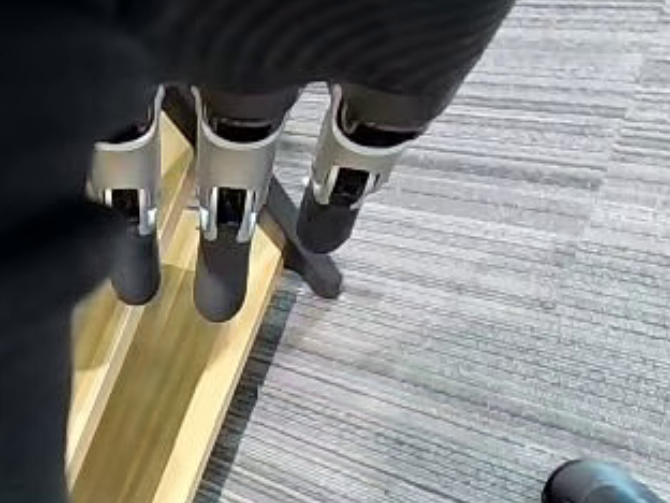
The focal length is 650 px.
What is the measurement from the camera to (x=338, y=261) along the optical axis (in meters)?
0.678

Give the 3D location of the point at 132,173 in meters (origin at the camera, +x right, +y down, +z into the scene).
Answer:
(-0.041, -0.016, 0.130)

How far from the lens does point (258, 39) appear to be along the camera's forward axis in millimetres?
76

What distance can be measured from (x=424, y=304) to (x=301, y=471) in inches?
7.64

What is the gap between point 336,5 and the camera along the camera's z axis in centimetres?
7.2

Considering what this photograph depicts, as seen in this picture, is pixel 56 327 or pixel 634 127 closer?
pixel 56 327

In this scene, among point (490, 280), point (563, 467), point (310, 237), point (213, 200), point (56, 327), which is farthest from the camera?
point (490, 280)

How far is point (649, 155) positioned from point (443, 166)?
0.536 feet

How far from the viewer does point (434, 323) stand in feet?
2.062

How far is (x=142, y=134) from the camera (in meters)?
0.126

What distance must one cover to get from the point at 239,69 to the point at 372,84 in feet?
0.066

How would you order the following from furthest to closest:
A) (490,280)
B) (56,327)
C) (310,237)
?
(490,280) > (310,237) > (56,327)

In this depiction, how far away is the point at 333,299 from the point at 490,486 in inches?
8.64

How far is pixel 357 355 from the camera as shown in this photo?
635mm

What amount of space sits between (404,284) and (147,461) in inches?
11.54

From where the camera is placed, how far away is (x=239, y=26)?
0.239ft

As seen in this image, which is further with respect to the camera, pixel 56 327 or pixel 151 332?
pixel 151 332

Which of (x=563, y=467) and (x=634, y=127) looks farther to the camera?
(x=634, y=127)

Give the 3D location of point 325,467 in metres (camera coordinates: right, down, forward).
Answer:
(-0.008, 0.201, 0.603)

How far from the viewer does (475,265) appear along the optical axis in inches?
25.16

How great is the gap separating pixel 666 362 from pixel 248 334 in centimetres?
32.7

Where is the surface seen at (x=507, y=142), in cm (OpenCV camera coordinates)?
(15.3, -9.7, 67.7)

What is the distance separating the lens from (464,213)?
2.166 feet
